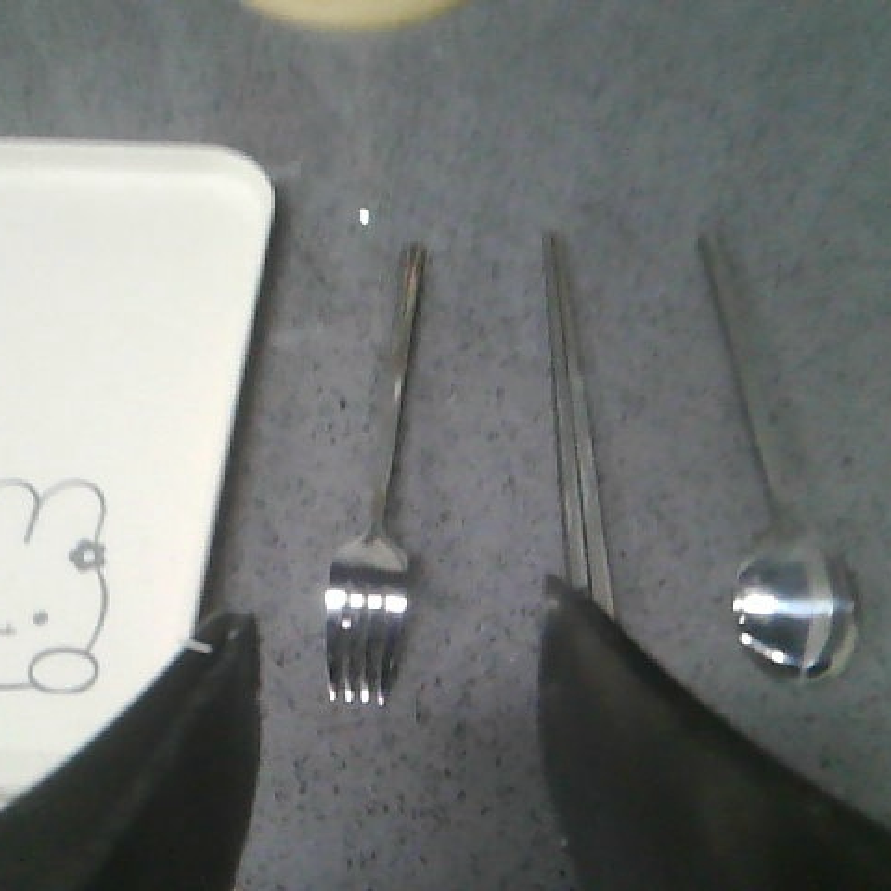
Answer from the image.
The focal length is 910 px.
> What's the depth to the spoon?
11.3 inches
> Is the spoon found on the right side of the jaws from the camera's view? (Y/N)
Y
